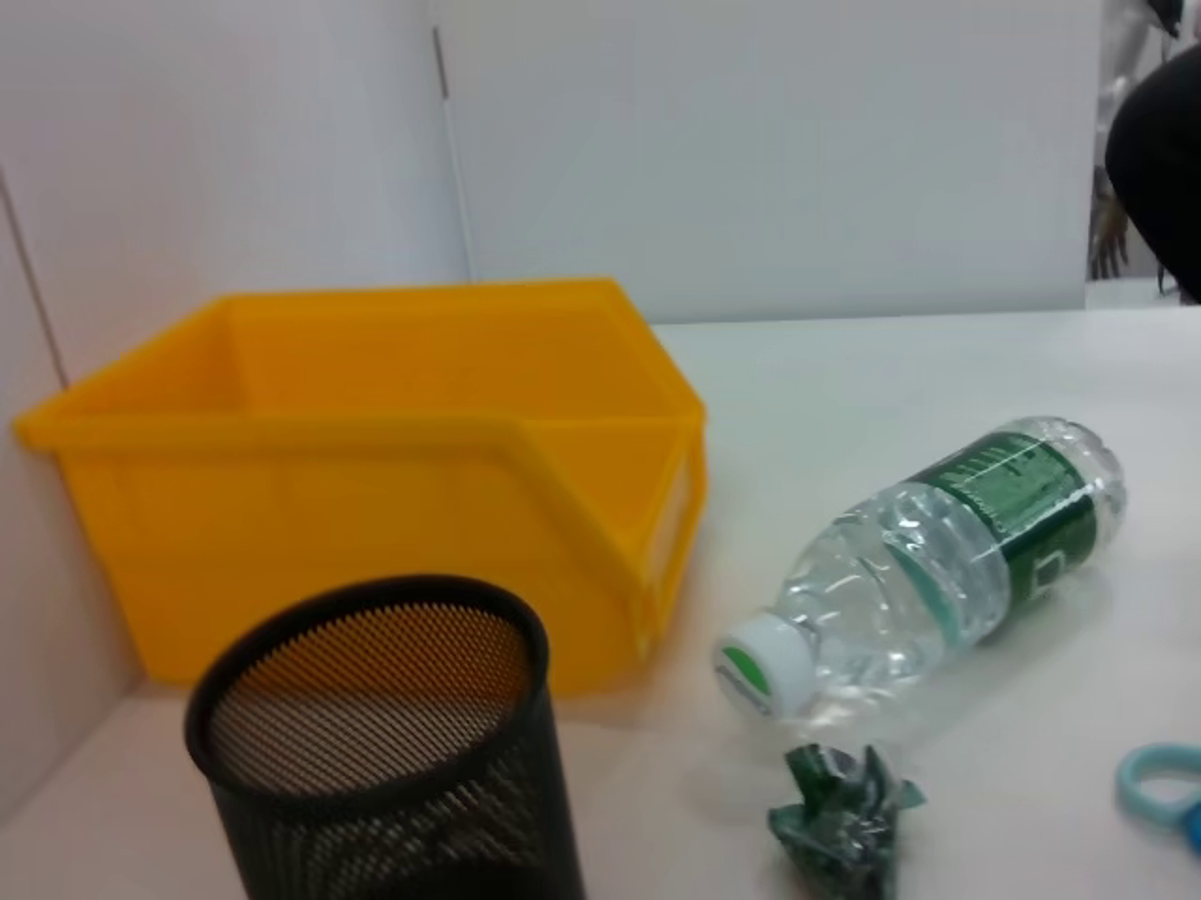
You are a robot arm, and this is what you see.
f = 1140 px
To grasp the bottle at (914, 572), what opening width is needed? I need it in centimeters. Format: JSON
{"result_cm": 5.7}
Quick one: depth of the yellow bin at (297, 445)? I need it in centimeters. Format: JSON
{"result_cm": 37.2}
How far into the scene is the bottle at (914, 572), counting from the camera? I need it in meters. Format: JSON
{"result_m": 0.368}
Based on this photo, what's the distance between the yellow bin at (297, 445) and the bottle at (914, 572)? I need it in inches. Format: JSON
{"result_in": 8.0}
